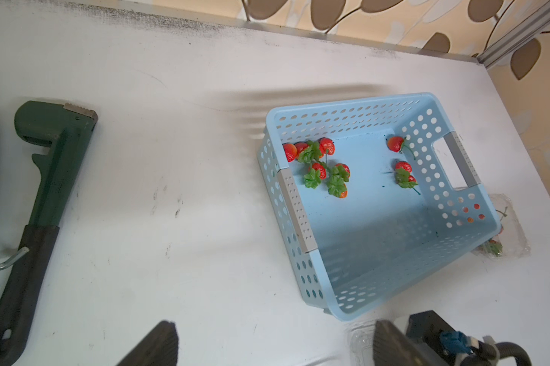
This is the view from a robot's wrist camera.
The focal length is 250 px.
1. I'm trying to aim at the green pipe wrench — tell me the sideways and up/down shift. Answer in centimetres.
left 21.8 / up 2.6
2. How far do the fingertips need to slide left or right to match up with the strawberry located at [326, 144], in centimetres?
right 7.4
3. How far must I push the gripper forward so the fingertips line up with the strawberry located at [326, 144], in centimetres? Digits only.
29.5
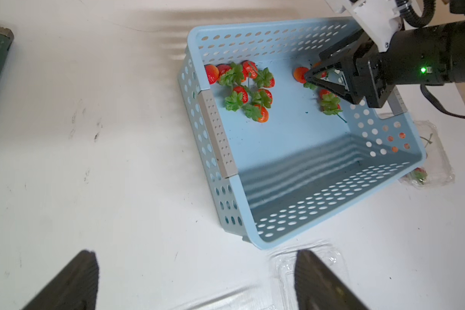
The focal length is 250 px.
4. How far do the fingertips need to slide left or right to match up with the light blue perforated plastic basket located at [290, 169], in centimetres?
right 12.9
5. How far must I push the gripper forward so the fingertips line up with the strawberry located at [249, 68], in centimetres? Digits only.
28.6
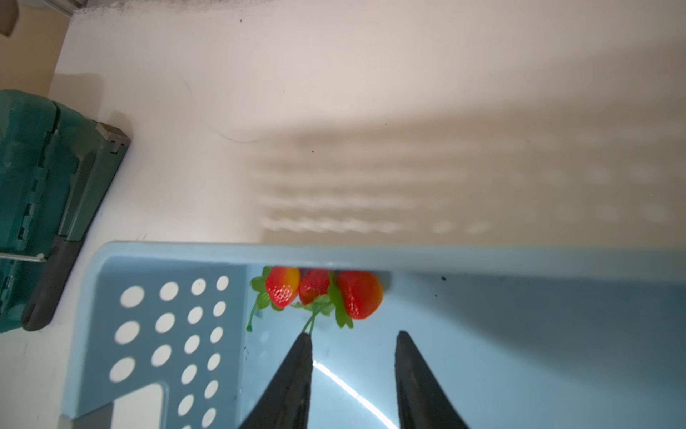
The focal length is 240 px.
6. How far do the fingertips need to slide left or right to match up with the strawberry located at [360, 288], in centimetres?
right 0.8
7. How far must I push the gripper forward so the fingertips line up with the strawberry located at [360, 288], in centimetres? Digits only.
3.6
